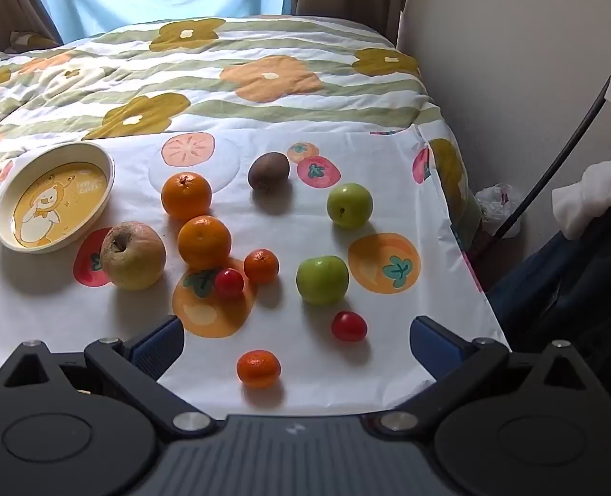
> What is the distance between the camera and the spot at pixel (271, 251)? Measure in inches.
15.8 inches.
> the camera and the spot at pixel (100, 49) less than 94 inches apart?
Yes.
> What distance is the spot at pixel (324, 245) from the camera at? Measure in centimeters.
41.4 centimeters.
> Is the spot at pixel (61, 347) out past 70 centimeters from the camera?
No.
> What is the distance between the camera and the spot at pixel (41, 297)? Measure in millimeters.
336 millimeters.
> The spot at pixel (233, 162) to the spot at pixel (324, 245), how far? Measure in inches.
7.1 inches.
